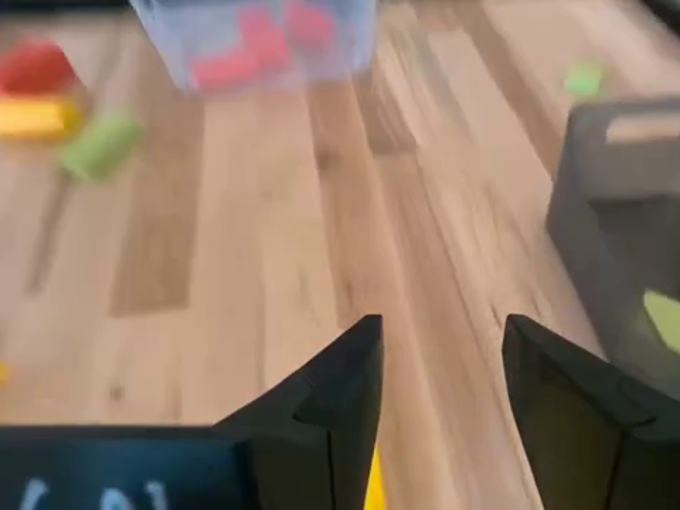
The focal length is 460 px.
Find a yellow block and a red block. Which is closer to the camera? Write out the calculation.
Yellow block: at (13, 118), depth ≈ 34.4 cm
Red block: at (31, 71), depth ≈ 38.0 cm
Depths: 34.4 < 38.0
Answer: yellow block
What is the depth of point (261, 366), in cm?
25.4
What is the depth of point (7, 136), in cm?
35.2
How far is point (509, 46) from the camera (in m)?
0.471
